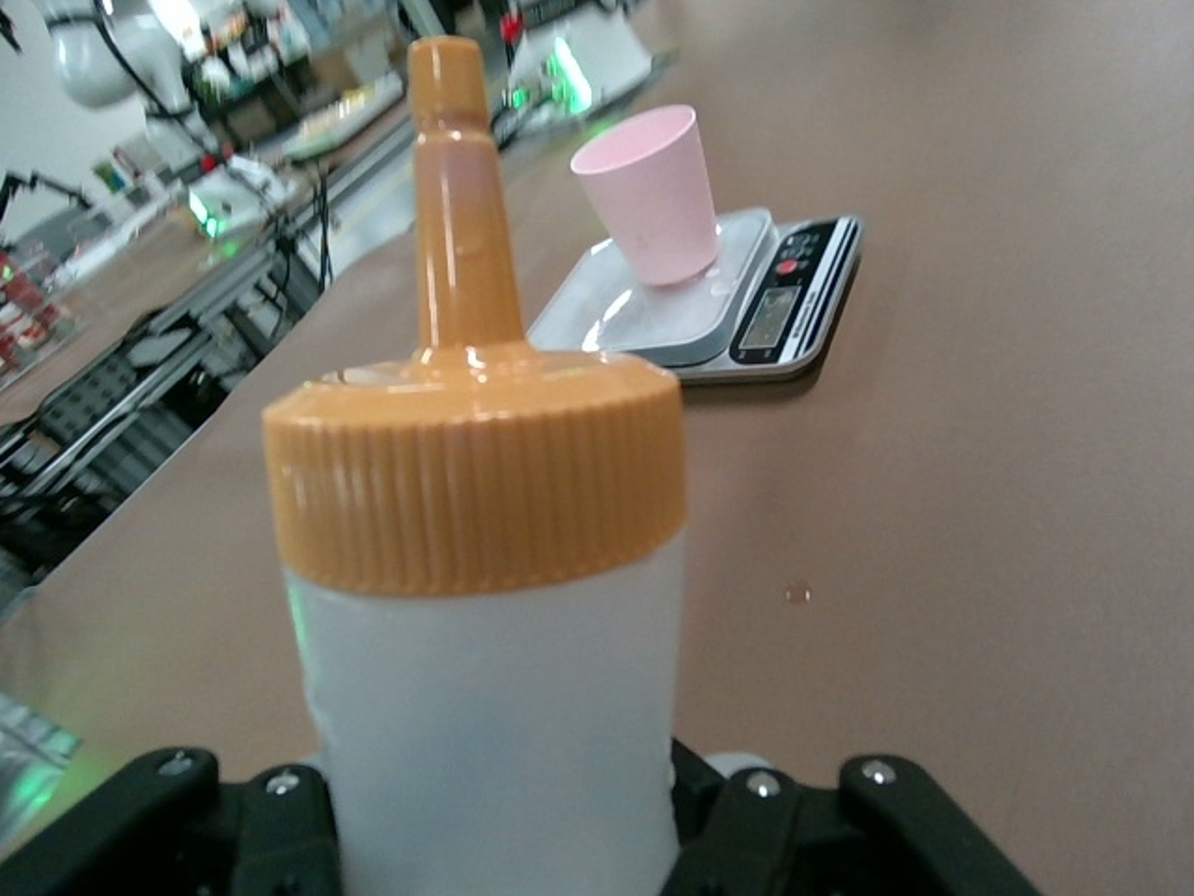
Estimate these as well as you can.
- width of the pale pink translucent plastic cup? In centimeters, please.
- ~6.3 cm.
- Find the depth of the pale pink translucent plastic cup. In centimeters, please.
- ~39.0 cm.
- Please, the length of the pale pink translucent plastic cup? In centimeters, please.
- ~10.2 cm.
